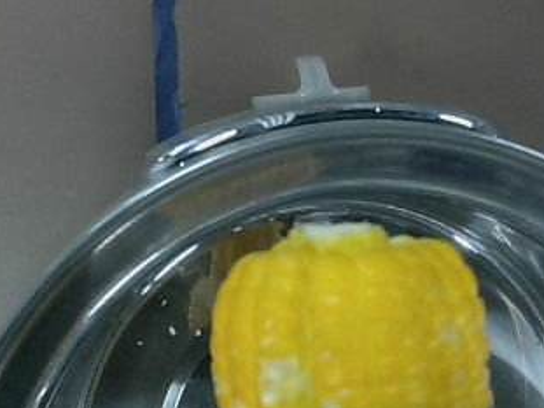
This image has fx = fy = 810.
Input: Camera-wise, the point at (378, 379) or the point at (452, 51), which is closer?
Options: the point at (452, 51) | the point at (378, 379)
Output: the point at (378, 379)
Input: what's the real distance the point at (65, 373) to the point at (418, 351)
Options: 6.7 centimetres | 13.1 centimetres
Output: 13.1 centimetres
Input: Compare the depth of the point at (11, 221) and the point at (65, 373); which is closer to the camera?
Options: the point at (11, 221) | the point at (65, 373)
Output: the point at (65, 373)
Input: Estimate the true distance between the point at (394, 214) and the point at (452, 51).
Options: 12.8 centimetres | 19.3 centimetres | 8.4 centimetres
Output: 12.8 centimetres
Input: Give me the range from the camera to the point at (394, 214).
Options: 25.3 centimetres | 15.1 centimetres
Output: 25.3 centimetres
